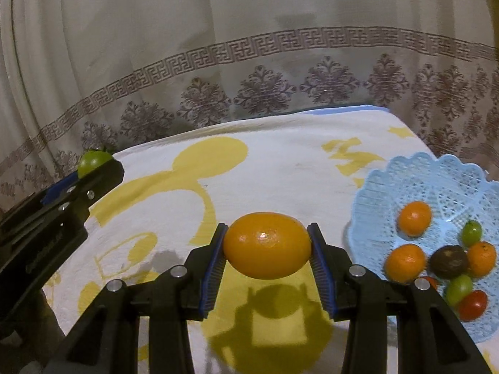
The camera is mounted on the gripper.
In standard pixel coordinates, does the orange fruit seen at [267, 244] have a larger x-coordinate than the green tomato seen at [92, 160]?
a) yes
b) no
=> a
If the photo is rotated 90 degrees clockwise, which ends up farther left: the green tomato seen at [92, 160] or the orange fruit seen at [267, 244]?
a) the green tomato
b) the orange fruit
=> b
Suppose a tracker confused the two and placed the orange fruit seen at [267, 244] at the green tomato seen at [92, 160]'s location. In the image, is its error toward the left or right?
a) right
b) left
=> b
